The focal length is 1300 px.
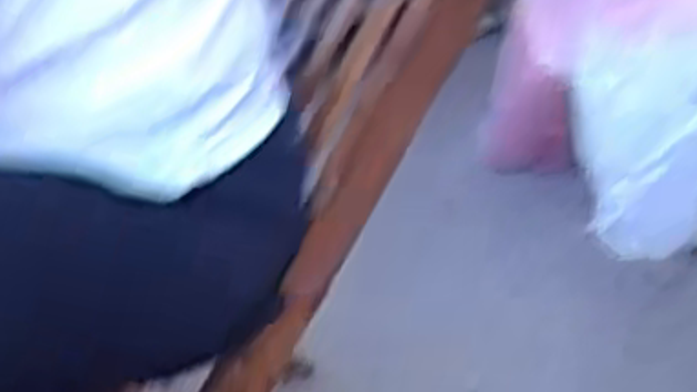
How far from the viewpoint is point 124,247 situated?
971 mm

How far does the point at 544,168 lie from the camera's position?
1691 millimetres

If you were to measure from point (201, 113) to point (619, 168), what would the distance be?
0.610 m

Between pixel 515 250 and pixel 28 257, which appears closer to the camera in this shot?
pixel 28 257

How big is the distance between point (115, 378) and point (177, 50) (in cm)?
32.3

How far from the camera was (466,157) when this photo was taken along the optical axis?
1.657 meters

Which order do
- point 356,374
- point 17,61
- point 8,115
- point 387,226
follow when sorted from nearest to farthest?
1. point 8,115
2. point 17,61
3. point 356,374
4. point 387,226

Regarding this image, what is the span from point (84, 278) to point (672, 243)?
0.689 meters

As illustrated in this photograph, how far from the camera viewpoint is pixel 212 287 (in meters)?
1.038

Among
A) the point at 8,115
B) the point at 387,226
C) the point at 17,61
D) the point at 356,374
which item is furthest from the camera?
the point at 387,226

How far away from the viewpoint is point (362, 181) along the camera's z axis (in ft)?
3.374

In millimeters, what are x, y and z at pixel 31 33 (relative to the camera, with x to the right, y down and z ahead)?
(-226, -116, 908)

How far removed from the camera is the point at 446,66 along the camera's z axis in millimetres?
1026

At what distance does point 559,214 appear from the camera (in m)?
1.727

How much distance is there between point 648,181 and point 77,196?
69.4cm

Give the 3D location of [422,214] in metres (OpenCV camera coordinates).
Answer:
(0.092, 0.022, 1.676)

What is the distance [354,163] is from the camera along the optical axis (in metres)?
1.019

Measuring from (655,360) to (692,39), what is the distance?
352mm

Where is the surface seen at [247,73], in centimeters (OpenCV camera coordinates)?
(-7.4, -8.9, 94.8)

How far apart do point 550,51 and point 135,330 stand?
26.20 inches

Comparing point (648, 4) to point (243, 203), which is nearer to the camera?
point (243, 203)

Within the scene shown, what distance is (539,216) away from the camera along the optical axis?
67.82 inches

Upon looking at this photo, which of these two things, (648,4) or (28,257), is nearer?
(28,257)
